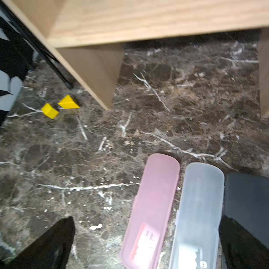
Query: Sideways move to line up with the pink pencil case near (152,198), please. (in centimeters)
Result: From here, 1.5 cm right.
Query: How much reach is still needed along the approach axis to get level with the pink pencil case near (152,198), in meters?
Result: Still 0.168 m.
